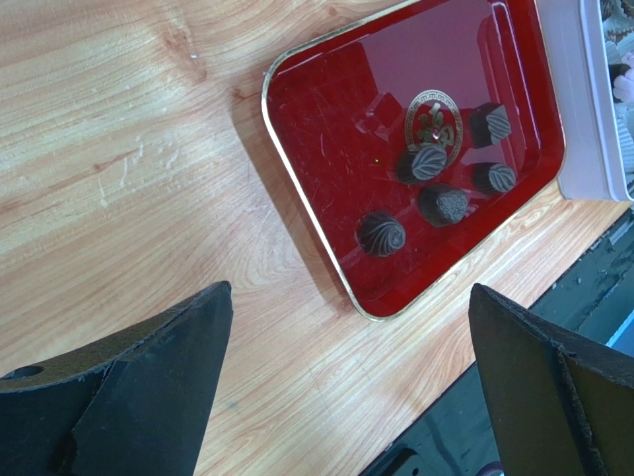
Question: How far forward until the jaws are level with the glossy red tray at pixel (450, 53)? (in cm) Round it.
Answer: The glossy red tray at pixel (450, 53) is 21 cm ahead.

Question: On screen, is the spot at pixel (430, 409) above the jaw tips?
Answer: No.

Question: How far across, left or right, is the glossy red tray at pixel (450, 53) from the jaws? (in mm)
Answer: 67 mm to the right, roughly.

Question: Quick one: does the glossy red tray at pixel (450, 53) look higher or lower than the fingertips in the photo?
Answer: In the photo, the glossy red tray at pixel (450, 53) appears higher than the fingertips.

